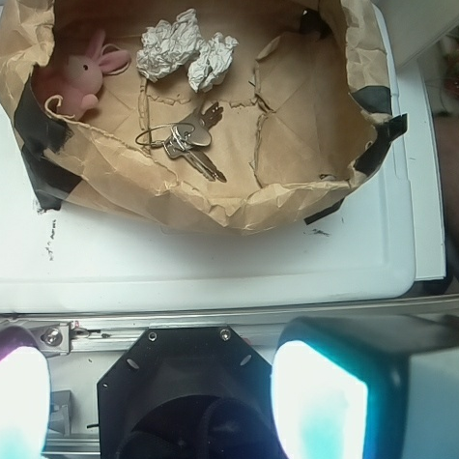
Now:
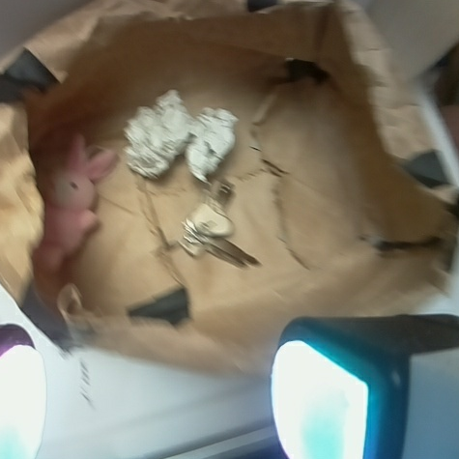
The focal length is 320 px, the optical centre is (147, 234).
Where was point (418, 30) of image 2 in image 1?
[420, 14]
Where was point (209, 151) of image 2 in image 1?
[208, 68]
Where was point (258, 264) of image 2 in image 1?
[224, 180]
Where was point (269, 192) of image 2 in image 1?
[252, 124]
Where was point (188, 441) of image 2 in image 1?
[124, 309]
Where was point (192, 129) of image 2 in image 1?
[200, 47]
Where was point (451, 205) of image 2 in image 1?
[379, 124]
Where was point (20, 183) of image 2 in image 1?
[41, 28]
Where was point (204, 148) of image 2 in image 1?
[205, 65]
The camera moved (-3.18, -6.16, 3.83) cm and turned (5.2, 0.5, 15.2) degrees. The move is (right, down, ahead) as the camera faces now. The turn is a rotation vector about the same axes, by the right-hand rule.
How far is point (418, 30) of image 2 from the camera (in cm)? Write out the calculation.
Match in image 1: (420, 14)
Lens distortion: too large to triangulate
Estimated depth: about 20.9 cm
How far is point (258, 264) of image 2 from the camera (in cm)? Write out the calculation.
Match in image 1: (224, 180)
Lens distortion: small
With the camera's turn undone = (224, 180) rotated by (-5.2, -0.5, -15.2) degrees = (207, 192)
Parallax in y = 192 - 264 = -72 px
Pixels from centre = 192 - 234 = -42 px
Depth = (focal length * move down - pixels from centre * move ahead) / parallax = (320 * (-6.16) - (-42) * 3.83) / (-72) = (-1971.2 - (-160.86)) / (-72) = -1810.34 / (-72) = 25.1 cm
